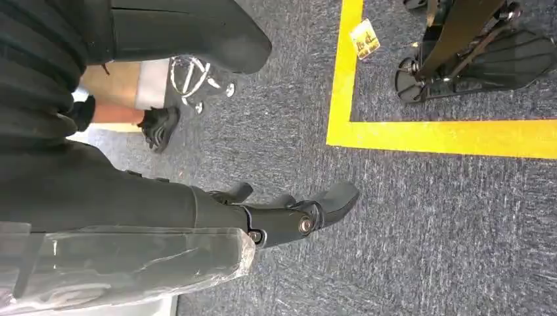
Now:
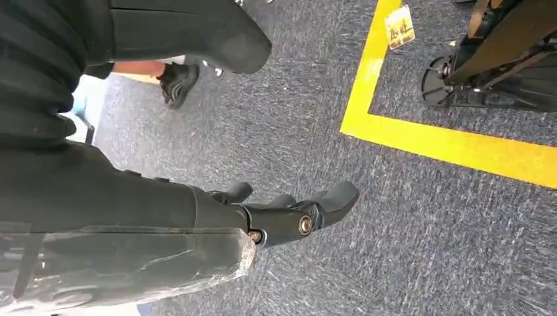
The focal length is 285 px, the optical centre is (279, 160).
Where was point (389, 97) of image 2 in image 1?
[367, 103]
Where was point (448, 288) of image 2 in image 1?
[463, 278]
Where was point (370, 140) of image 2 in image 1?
[356, 146]
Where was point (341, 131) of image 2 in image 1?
[328, 143]
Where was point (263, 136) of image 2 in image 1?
[252, 162]
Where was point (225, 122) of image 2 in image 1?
[212, 156]
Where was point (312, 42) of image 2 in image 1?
[285, 66]
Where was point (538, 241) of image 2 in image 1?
[537, 212]
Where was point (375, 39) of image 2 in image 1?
[344, 53]
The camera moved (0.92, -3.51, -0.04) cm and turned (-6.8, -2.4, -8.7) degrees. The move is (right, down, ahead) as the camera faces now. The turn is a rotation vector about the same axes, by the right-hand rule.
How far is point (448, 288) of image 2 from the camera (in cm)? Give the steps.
Match in image 1: (463, 278)
Lens distortion: small
With the camera's turn undone = (463, 278) rotated by (6.8, 2.4, 8.7) degrees = (454, 269)
Shift in y = 269 − 288 = -19 px
Pixels from centre = 269 − 160 = 109 px
Depth = (focal length × move down − pixels from centre × move ahead) / shift = (285 × (-3.51) − 109 × (-0.04)) / (-19) = (-1000.35 − (-4.36)) / (-19) = -995.99 / (-19) = 52.4 cm
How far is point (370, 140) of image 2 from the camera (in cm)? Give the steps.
Match in image 1: (356, 146)
Lens distortion: small
With the camera's turn undone = (356, 146) rotated by (6.8, 2.4, 8.7) degrees = (374, 125)
Shift in y = 125 − 140 = -15 px
Pixels from centre = 125 − 160 = -35 px
Depth = (focal length × move down − pixels from centre × move ahead) / shift = (285 × (-3.51) − (-35) × (-0.04)) / (-15) = (-1000.35 − 1.4) / (-15) = -1001.75 / (-15) = 66.8 cm
